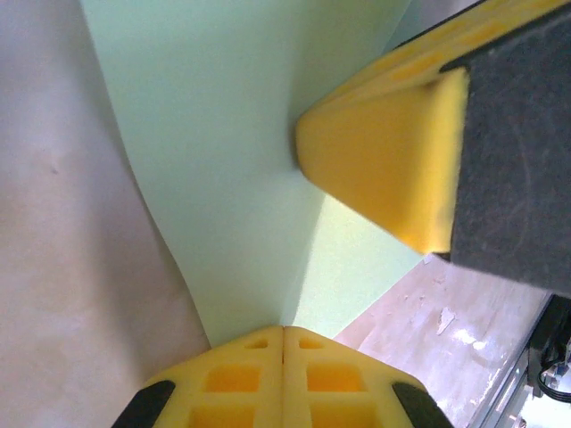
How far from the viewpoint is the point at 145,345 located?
2.79 inches

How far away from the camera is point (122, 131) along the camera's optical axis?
6.1cm

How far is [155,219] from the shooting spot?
0.222ft

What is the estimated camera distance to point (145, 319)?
70 millimetres

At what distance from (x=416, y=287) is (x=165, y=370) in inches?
4.05

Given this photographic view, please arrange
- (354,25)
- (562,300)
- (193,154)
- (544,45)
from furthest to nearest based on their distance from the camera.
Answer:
1. (562,300)
2. (354,25)
3. (193,154)
4. (544,45)

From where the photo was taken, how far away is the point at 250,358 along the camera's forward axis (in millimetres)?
74

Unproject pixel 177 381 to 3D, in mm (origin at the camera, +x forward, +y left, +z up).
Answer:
(65, 19, -31)

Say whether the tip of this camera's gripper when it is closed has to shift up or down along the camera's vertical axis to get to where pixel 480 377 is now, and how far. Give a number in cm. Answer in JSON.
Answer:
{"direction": "down", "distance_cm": 6.4}

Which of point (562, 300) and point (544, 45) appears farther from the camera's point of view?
point (562, 300)

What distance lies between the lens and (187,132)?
0.226ft

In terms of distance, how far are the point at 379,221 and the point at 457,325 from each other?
0.14 metres

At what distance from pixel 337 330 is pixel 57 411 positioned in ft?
0.25

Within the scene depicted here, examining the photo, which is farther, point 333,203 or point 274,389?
point 333,203

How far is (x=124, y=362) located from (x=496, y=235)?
0.07 metres

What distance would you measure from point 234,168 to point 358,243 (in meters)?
0.05

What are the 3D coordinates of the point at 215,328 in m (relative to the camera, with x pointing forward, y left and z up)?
(0.081, 0.015, -0.026)

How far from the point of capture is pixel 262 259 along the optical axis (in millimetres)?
86

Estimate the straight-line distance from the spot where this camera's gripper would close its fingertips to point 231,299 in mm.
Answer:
22

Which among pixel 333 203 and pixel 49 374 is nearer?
pixel 49 374

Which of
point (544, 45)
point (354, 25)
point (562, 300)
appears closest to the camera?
point (544, 45)

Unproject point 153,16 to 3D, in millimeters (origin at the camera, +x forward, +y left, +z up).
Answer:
(61, 22, 35)

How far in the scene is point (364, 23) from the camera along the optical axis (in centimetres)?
9.5

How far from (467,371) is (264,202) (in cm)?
18.1

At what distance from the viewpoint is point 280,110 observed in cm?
8.2

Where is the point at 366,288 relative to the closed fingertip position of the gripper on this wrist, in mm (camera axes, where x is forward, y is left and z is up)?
(24, -28, 10)

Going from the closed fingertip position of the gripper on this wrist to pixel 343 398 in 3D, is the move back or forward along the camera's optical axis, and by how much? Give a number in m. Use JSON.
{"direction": "back", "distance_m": 0.034}
